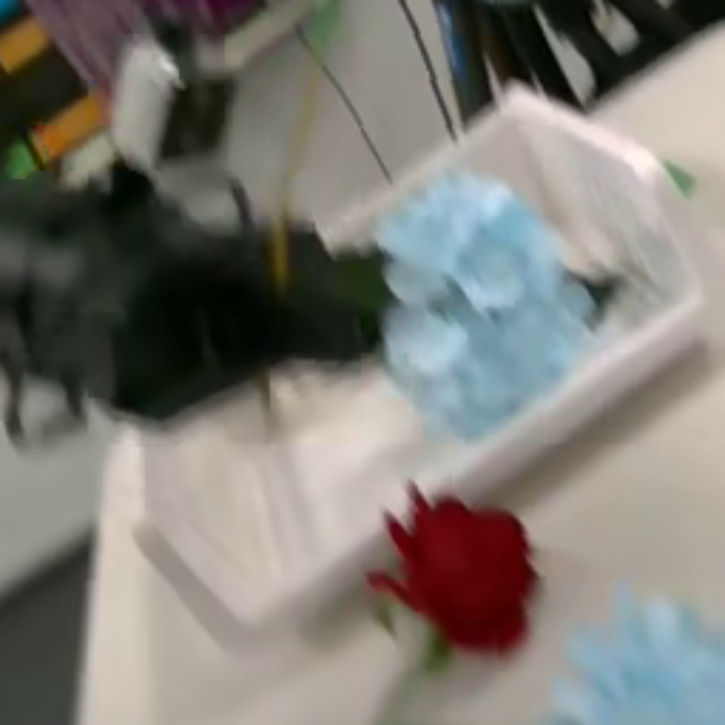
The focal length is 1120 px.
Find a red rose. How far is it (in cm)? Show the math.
Position in the image: (481, 581)
Edge pixels: (398, 557), (529, 594)
Size in the image = √((529 − 398)² + (594 − 557)²) = 136 px
Real size ≈ 7.0 cm
Distance from the camera = focal length × real size / size in the image = 1120 × 7.0 / 136 = 57.6 cm
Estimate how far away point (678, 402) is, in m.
0.655
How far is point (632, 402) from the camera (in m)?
0.677
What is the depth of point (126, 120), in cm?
41.6
